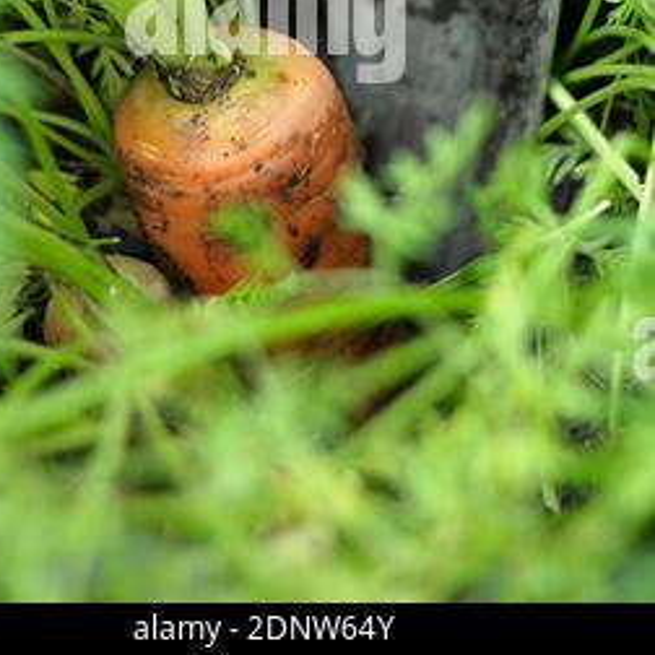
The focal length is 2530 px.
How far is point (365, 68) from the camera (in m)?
0.526
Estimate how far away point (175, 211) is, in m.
0.485
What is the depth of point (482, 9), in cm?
50.7
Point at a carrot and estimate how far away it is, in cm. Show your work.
Pixel: (240, 162)
Opposite edges: (126, 178), (357, 149)
Size in pixels = sqrt((357 - 126)**2 + (178 - 149)**2) = 233 px
Physical size ~ 4.5 cm
Distance = focal length * physical size / size in pixels = 2530 * 4.5 / 233 = 48.9 cm
